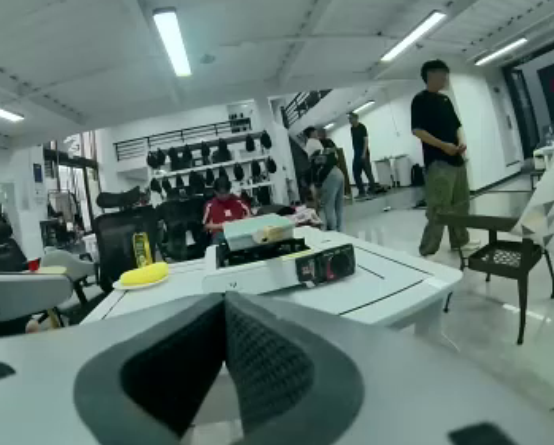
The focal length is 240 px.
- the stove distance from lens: 0.52 meters
